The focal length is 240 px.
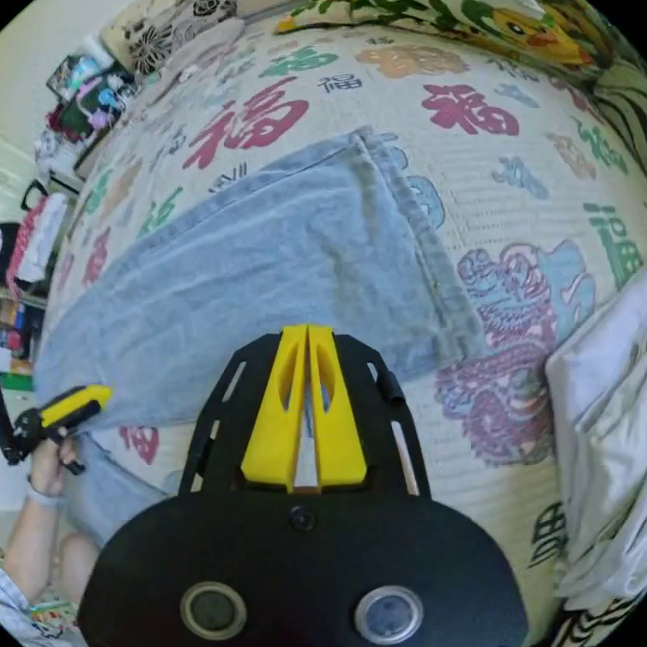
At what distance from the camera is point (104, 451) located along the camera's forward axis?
238 mm

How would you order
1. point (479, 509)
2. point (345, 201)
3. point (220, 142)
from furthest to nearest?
point (220, 142)
point (345, 201)
point (479, 509)

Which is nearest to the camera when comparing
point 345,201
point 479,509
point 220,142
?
point 479,509

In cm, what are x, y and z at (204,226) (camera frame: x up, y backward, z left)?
(10.8, -23.4, 12.9)

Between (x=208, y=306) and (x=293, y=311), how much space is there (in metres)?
0.089

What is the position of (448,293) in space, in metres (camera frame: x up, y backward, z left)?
(0.022, -0.162, -0.091)

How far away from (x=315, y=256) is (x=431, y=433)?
0.159m

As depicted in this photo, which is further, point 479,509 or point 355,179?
point 355,179

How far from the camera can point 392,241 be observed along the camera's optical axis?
0.588ft

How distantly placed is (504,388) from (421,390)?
62mm

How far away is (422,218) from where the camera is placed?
0.179 metres

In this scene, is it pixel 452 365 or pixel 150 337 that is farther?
pixel 150 337

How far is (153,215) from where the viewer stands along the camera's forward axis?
0.291 metres

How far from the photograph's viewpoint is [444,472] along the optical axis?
0.453 ft

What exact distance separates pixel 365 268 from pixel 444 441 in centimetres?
13.7

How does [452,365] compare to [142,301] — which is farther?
[142,301]

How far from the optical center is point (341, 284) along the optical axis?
18.1 centimetres

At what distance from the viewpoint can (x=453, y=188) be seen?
178mm

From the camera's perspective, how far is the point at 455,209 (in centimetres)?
17.4

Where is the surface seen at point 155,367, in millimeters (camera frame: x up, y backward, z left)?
(-47, -222, 184)

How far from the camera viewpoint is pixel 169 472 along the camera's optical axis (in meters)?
0.197

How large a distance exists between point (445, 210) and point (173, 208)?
330mm

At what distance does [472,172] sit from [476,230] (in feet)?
0.222
